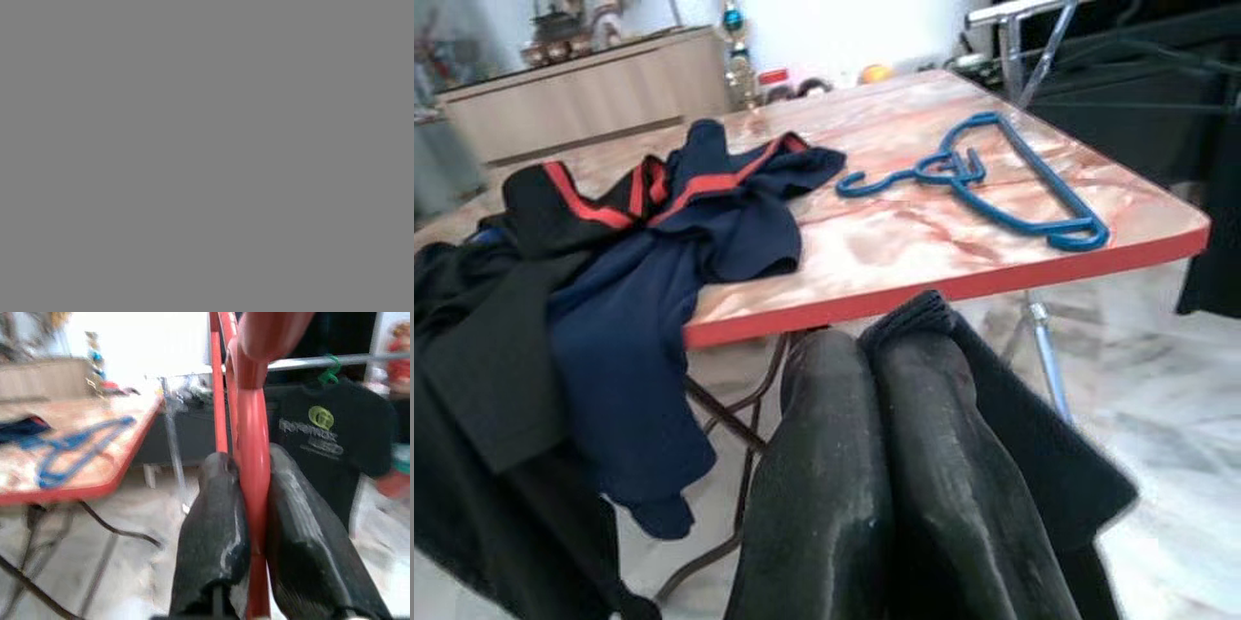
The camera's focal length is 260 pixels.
The range from the camera to the point at (42, 454) is 17.1 inches.
Ranking the point at (259, 435) and the point at (73, 447) by depth, the farther comes out as the point at (73, 447).
Weighing the point at (111, 610) against the point at (45, 430) for camera distance, the nearer is the point at (45, 430).
The camera's distance to the point at (48, 408) comes out to 33.7 inches.
